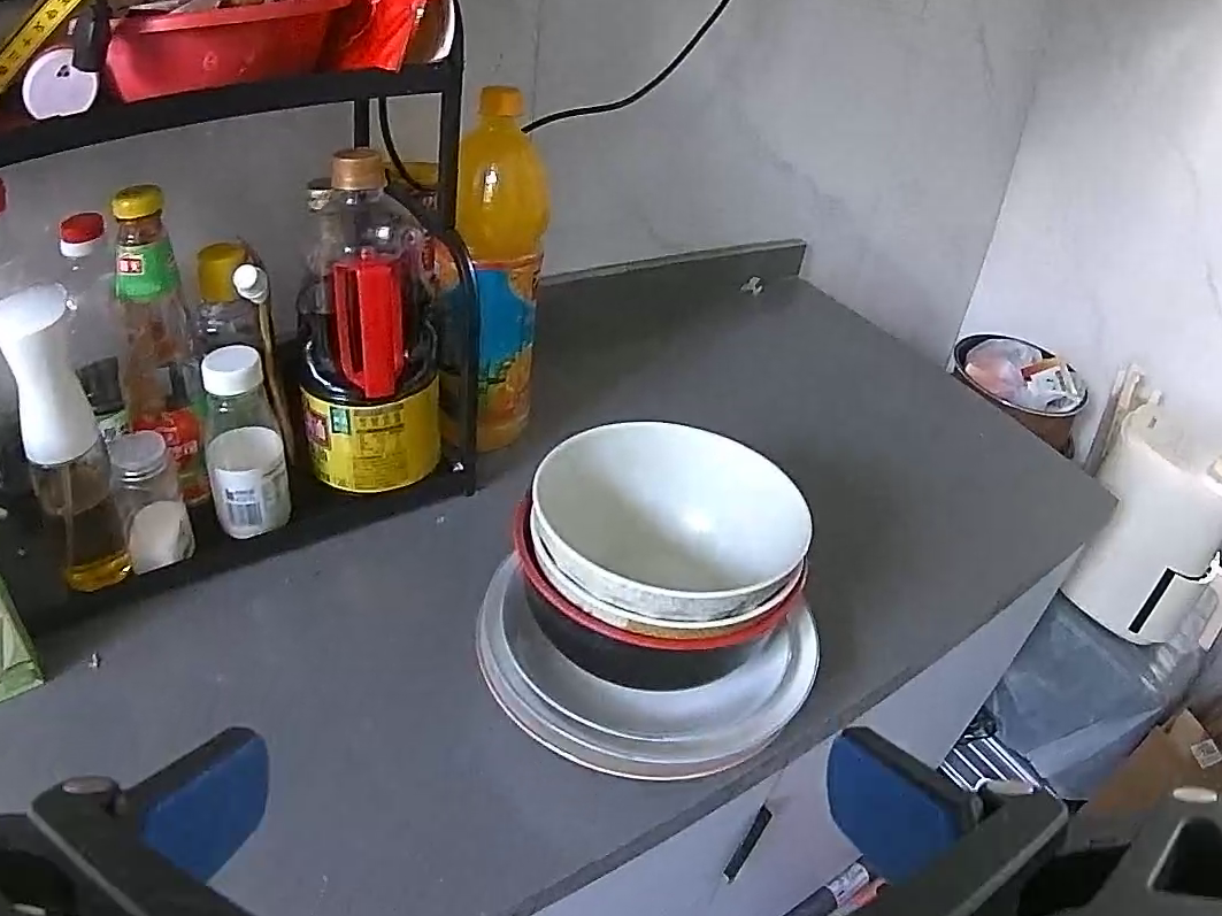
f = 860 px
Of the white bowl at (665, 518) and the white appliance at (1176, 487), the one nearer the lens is the white bowl.
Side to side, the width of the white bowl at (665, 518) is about 6.3 in.
